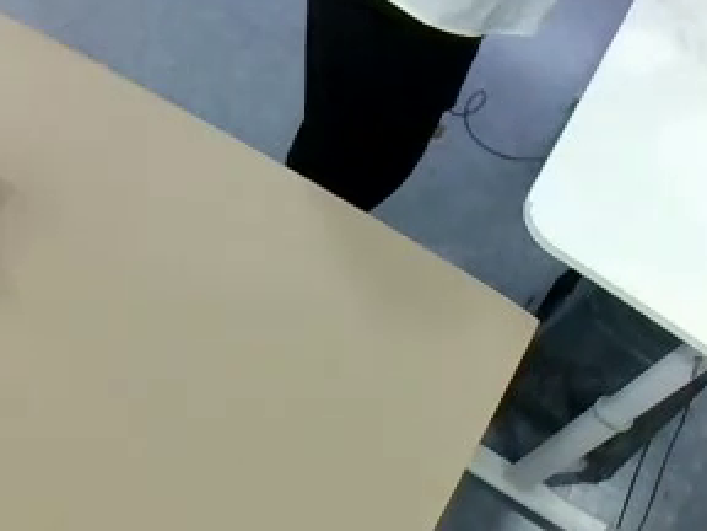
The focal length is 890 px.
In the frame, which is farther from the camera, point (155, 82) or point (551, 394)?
point (155, 82)

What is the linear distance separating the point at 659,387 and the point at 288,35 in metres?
1.309

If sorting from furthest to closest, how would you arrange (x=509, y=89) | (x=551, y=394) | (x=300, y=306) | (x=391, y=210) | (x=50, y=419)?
(x=509, y=89) → (x=391, y=210) → (x=551, y=394) → (x=300, y=306) → (x=50, y=419)

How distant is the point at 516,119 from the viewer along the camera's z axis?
2128mm

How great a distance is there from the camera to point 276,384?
2.531 feet

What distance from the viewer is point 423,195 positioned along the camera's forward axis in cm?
196.5

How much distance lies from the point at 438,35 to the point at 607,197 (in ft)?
0.942

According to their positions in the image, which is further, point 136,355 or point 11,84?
point 11,84

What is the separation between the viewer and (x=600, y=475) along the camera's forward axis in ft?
5.485

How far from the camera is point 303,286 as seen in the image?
2.694ft

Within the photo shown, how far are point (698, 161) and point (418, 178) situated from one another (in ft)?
3.289

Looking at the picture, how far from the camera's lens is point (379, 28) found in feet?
3.474

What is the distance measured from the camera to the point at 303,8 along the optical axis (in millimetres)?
2153

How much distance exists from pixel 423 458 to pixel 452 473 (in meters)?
0.030

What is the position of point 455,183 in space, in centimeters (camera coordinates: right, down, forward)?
(22.9, -18.8, 199.7)

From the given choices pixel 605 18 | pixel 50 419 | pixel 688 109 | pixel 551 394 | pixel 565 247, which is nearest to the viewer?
pixel 50 419

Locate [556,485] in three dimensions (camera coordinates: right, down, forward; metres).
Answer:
(0.413, 0.436, 1.726)

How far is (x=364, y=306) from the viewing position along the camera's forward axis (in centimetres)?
82.4

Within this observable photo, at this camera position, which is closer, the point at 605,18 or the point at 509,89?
the point at 509,89

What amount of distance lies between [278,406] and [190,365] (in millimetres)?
86

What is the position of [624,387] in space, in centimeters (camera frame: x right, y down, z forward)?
(39.7, 17.0, 125.0)

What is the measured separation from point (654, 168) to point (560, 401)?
0.618 metres

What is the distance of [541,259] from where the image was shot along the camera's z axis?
6.415 ft
